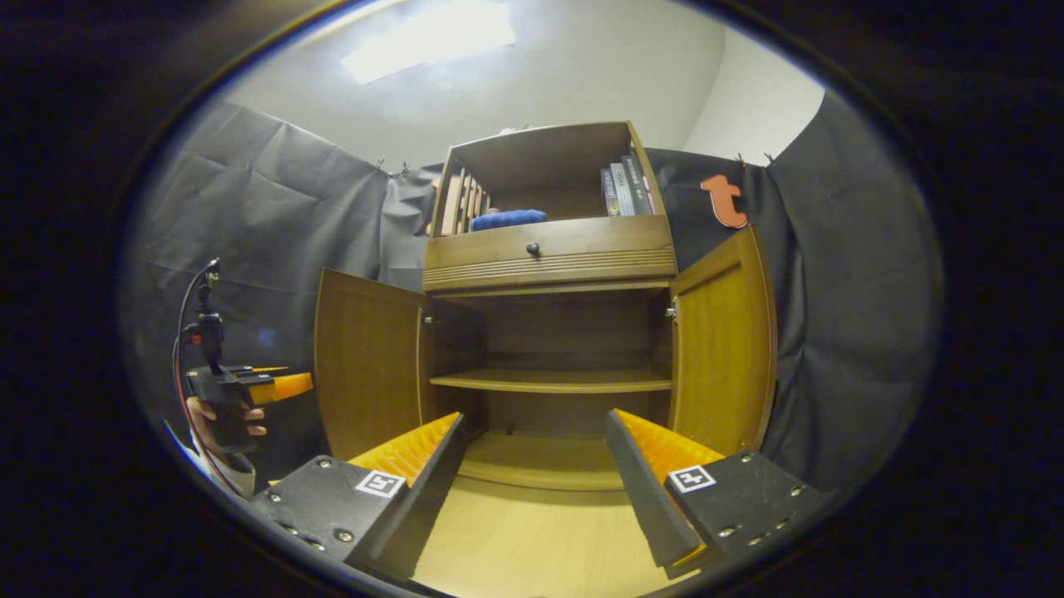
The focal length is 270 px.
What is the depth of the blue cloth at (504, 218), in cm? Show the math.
True size ≈ 19.3 cm
Endpoints: (470, 224), (544, 213)
Size in the image = √((544 - 470)² + (224 - 213)²) = 75 px
Distance from the camera = focal length × true size / size in the image = 270 × 19.3 / 75 = 69.5 cm
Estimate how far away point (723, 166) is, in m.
0.907
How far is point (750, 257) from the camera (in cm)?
20.9
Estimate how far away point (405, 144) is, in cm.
201.8
